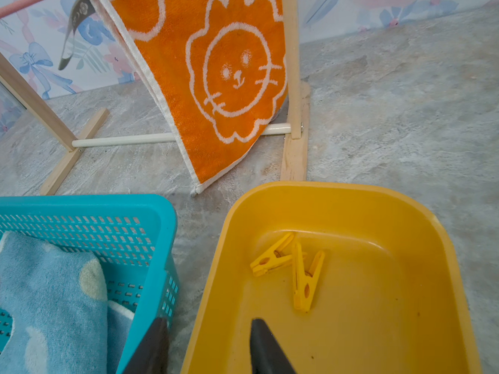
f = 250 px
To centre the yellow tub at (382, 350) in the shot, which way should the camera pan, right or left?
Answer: right
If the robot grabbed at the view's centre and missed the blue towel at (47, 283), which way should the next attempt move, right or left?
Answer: left
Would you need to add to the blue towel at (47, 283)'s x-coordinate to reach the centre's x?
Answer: yes
